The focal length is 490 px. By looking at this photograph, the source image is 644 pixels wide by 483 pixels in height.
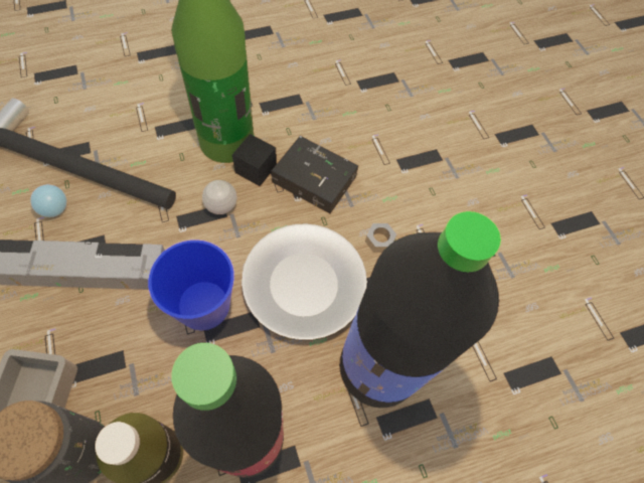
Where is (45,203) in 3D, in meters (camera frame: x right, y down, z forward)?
(-0.332, -0.045, 0.576)

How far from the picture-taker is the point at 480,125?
71.7 cm

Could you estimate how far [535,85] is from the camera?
760 millimetres

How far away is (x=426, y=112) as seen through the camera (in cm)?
72.3

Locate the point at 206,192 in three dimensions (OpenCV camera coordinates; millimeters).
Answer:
(-141, -59, 593)

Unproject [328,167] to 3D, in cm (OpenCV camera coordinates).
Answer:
(0.8, -9.5, 63.3)

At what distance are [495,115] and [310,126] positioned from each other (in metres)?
0.270

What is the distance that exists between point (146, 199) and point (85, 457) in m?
0.306

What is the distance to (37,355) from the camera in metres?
0.496

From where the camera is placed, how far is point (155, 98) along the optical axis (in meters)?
0.705

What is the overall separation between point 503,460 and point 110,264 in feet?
1.542

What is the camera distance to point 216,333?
0.553m

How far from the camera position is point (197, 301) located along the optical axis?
1.854 ft

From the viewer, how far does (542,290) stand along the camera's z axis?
60.5cm

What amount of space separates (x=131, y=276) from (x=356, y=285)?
0.255 metres

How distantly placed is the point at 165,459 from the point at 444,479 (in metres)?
0.275

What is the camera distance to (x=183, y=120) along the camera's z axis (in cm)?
69.0
